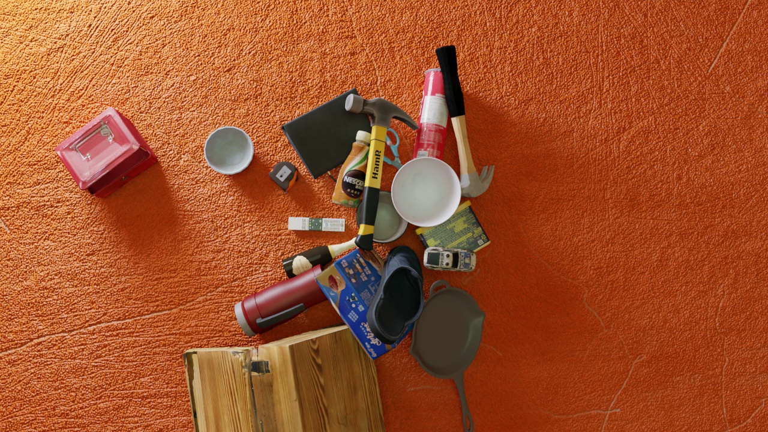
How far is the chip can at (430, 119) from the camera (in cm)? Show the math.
Edge pixels: (439, 68), (426, 157)
Real size across the line of sight ≈ 20.1 cm
Size in the image = √((439 − 426)² + (157 − 68)²) = 90 px
Focal length ≈ 550 px
Depth = focal length × real size / size in the image = 550 × 20.1 / 90 = 122.8 cm
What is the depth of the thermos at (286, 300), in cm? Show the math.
Edge pixels: (234, 310), (322, 270)
Real size across the line of sight ≈ 20.2 cm
Size in the image = √((322 − 234)² + (310 − 270)²) = 97 px
Depth = focal length × real size / size in the image = 550 × 20.2 / 97 = 114.5 cm
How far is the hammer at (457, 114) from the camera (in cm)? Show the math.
Edge pixels: (453, 45), (480, 195)
Real size across the line of sight ≈ 33.1 cm
Size in the image = √((480 − 453)² + (195 − 45)²) = 152 px
Depth = focal length × real size / size in the image = 550 × 33.1 / 152 = 119.8 cm
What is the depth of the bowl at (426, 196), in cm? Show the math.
Edge pixels: (390, 192), (461, 192)
Real size across the line of sight ≈ 15.0 cm
Size in the image = 461 − 390 = 71 px
Depth = focal length × real size / size in the image = 550 × 15.0 / 71 = 116.2 cm
